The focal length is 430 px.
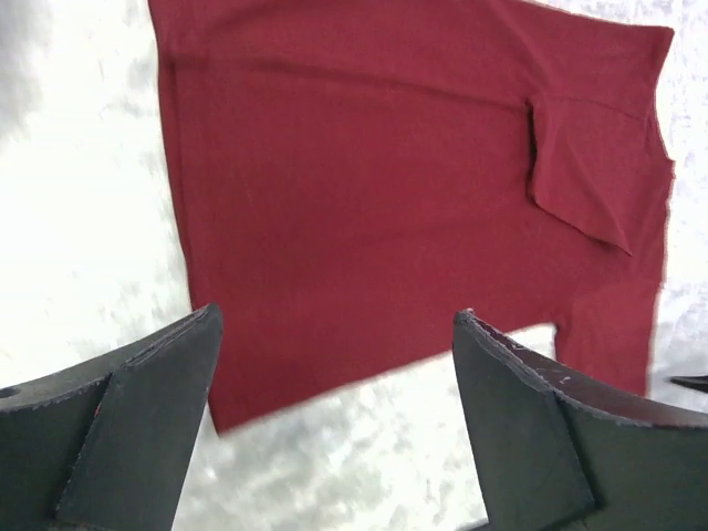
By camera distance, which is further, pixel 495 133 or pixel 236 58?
pixel 495 133

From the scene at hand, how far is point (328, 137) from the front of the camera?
344 mm

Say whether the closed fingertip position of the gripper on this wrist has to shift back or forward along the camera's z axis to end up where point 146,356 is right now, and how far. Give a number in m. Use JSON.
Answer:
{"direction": "back", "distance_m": 0.051}

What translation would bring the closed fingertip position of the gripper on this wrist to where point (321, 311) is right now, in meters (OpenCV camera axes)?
(-0.018, 0.016, 0.189)

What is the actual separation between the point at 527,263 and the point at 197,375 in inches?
15.53

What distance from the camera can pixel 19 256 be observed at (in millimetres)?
251

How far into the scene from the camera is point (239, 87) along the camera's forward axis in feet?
1.021

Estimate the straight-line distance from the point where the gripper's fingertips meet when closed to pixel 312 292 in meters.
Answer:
0.188

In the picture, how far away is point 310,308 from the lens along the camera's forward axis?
0.334m

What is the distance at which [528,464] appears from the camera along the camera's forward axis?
0.277ft

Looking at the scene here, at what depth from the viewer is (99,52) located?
0.272 m

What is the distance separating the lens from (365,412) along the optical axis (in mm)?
357

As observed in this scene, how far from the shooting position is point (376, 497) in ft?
1.183

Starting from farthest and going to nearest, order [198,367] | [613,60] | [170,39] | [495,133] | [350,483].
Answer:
[613,60]
[495,133]
[350,483]
[170,39]
[198,367]

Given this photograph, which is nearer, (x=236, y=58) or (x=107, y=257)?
(x=107, y=257)

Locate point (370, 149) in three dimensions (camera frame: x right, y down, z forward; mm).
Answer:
(15, -99, 361)

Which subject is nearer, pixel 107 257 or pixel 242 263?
pixel 107 257

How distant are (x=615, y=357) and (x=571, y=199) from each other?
20.4 cm

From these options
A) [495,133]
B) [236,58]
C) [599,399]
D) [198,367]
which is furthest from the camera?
[495,133]

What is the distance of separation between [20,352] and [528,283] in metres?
0.427

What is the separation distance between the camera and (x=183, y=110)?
0.961 ft

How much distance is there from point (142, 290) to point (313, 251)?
0.406 ft

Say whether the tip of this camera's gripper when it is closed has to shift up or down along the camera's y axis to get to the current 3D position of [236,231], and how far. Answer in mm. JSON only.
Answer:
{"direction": "up", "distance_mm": 44}

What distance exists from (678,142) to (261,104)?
608 mm

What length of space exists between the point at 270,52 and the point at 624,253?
0.469m

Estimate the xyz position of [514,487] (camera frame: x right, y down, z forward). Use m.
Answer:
(0.035, 0.047, 0.092)

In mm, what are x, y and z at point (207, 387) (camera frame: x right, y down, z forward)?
(-46, 38, 137)
